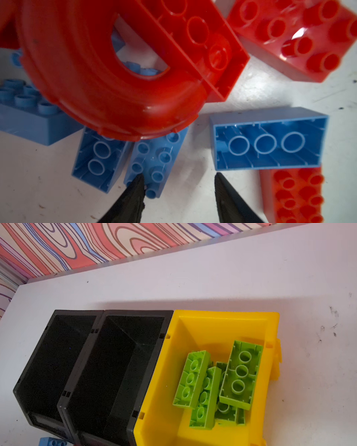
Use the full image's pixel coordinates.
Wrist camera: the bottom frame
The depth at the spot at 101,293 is 20.6 inches.
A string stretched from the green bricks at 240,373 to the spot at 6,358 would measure 22.7 inches.
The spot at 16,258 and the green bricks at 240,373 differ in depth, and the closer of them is the green bricks at 240,373.
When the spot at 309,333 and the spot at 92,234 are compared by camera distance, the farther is the spot at 92,234.
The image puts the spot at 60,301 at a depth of 22.8 inches.
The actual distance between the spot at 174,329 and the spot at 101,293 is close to 12.1 inches.
